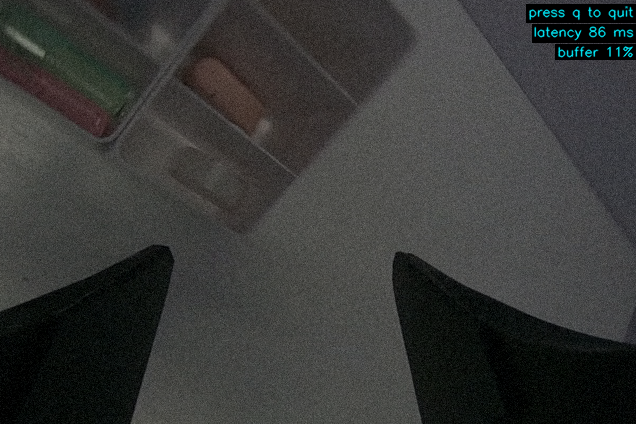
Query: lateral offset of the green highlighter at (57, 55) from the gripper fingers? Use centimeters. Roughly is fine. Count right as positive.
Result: -14
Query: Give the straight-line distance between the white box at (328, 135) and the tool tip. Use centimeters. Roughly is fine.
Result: 12
